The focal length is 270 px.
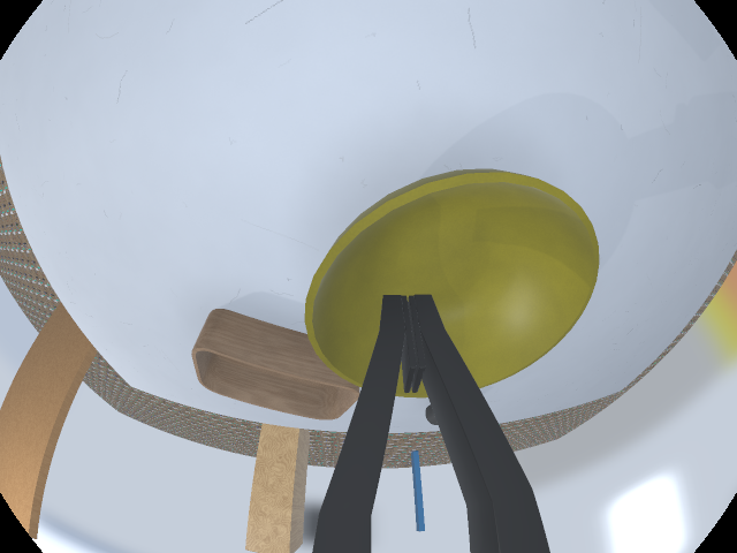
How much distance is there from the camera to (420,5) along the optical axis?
2.45 inches

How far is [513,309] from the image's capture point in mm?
142

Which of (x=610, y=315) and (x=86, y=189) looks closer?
(x=86, y=189)

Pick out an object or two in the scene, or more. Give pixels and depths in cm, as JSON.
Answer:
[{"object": "tray", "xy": [270, 355], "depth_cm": 15.6}, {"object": "bowl", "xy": [472, 267], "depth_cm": 14.0}]

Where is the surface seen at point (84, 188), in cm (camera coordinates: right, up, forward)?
(-19.0, 5.9, 9.6)

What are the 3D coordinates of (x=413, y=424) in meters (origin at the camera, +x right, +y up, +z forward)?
(0.061, -0.197, 0.313)

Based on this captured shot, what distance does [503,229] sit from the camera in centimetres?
12.1

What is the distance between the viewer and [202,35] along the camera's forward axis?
0.063 meters

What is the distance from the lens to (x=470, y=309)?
15.6cm

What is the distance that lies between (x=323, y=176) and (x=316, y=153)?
1.1cm

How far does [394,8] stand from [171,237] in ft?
0.535

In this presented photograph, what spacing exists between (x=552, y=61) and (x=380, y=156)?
9.5 cm

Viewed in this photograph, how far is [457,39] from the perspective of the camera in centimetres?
7.1

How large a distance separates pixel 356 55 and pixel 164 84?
9.0 cm

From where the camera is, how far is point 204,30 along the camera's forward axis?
0.061 m

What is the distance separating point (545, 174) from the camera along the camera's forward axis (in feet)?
0.351

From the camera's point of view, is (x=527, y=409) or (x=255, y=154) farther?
(x=527, y=409)

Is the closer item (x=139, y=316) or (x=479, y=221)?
(x=479, y=221)
